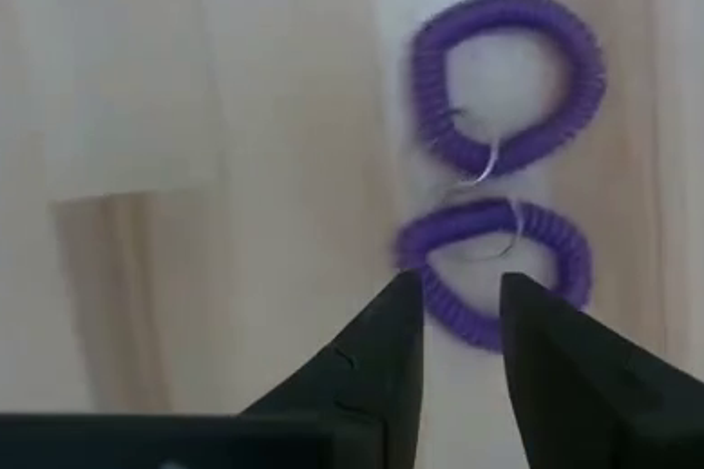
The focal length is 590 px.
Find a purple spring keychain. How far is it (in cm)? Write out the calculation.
Pixel: (509, 9)
Endpoints: (417, 110), (598, 50)
Apparent span = √((598 - 417)² + (110 - 50)²) = 191 px
True span ≈ 5.3 cm
Distance = focal length × true span / apparent span = 590 × 5.3 / 191 = 16.4 cm
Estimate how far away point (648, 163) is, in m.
0.17
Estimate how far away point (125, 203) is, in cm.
14.8
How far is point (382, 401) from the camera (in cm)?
6.1
